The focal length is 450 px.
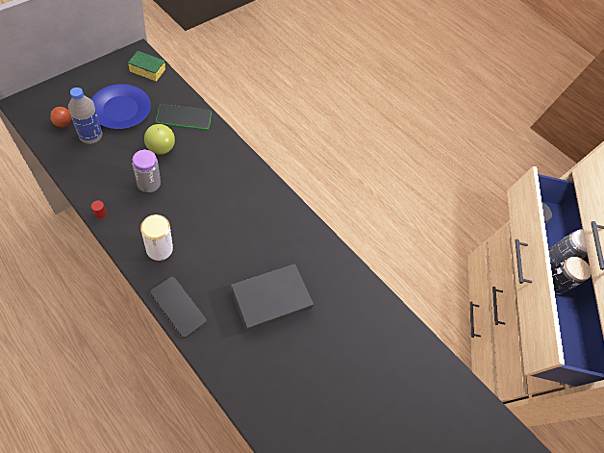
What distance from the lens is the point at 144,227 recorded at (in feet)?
3.271

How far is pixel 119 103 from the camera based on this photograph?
1302 millimetres

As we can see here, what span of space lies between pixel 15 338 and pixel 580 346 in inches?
71.43

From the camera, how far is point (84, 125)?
1154 mm

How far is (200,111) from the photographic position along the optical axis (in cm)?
133.9

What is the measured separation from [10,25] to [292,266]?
971 millimetres

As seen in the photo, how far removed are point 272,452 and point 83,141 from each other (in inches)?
37.02

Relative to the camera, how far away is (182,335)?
101.0 centimetres

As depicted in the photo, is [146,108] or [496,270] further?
[496,270]

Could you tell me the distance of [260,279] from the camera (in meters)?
1.085

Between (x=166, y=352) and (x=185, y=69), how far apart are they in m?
1.461

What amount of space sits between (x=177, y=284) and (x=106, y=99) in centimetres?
63.8

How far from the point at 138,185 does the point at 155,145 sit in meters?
0.120

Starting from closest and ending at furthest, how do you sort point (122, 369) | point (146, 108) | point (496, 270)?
point (146, 108) → point (122, 369) → point (496, 270)

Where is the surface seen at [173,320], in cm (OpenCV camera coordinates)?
(-29.8, 21.8, 102.2)

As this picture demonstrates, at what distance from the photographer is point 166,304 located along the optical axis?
103.7 cm

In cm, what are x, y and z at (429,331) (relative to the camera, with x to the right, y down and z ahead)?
(30.7, 25.6, 114.4)

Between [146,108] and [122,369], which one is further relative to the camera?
[122,369]

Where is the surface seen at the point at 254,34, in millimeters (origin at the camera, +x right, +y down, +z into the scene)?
(-273, -1088, 2528)

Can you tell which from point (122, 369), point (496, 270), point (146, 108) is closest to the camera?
point (146, 108)

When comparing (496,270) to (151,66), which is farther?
(496,270)

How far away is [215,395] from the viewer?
972 millimetres

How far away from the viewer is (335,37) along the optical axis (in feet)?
8.641
